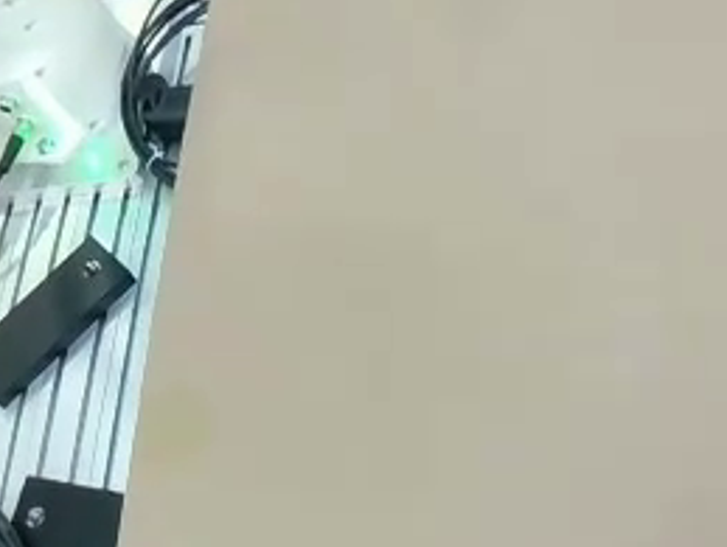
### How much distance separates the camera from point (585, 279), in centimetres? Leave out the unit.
52.8

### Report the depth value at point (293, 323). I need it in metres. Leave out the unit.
0.556

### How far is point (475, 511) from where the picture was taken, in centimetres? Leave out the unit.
47.5

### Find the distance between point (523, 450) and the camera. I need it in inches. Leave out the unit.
19.1

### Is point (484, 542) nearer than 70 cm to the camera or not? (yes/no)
Yes

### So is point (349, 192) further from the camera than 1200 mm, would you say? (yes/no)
No

